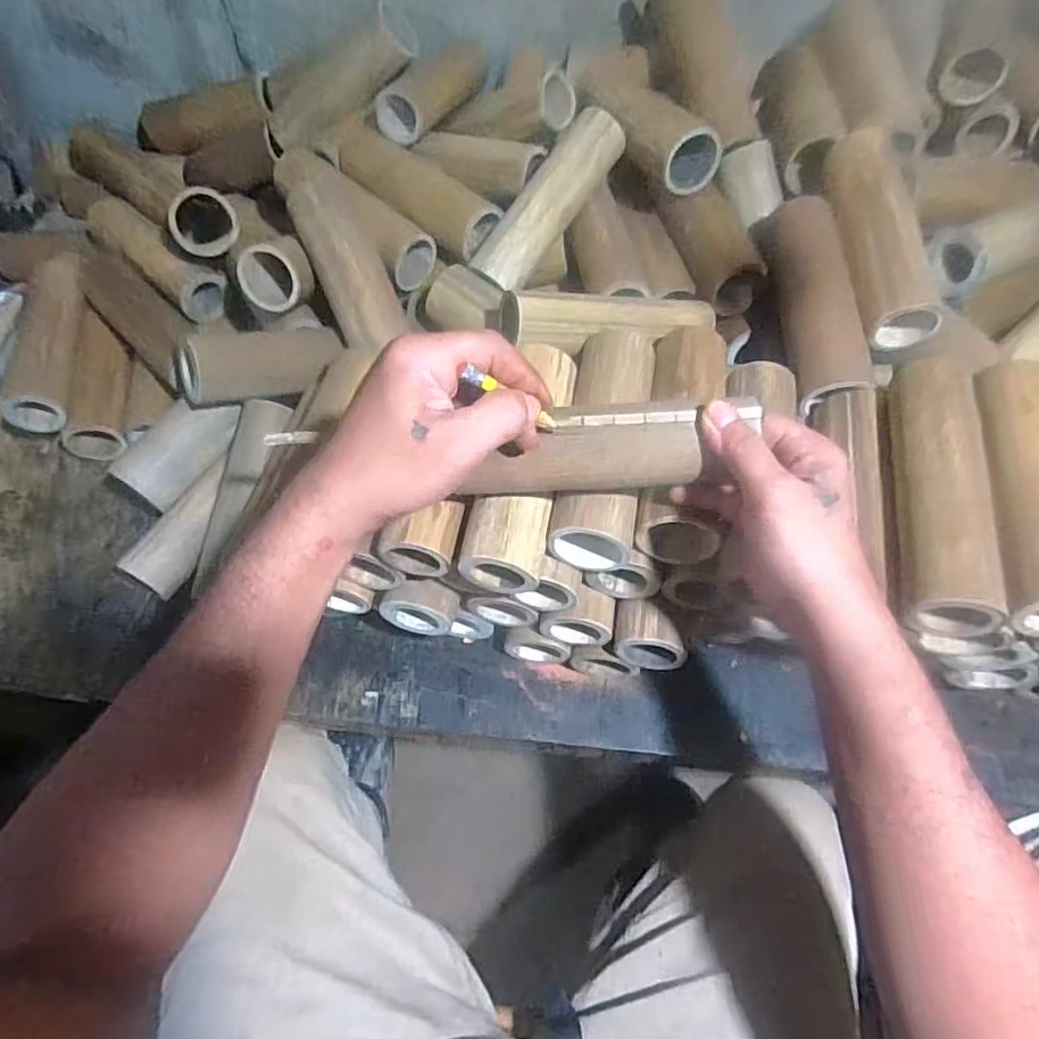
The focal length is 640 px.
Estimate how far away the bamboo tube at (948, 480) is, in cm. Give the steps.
Endpoints: (929, 357), (957, 638)
Physical size ≈ 17.4 cm
Size in the image = √((957 − 929)² + (638 − 357)²) = 282 px
Distance = focal length × physical size / size in the image = 640 × 17.4 / 282 = 39.5 cm
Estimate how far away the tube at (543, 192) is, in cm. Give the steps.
Endpoints: (612, 116), (491, 281)
Physical size ≈ 18.5 cm
Size in the image = √((612 − 491)² + (281 − 116)²) = 205 px
Distance = focal length × physical size / size in the image = 640 × 18.5 / 205 = 57.8 cm
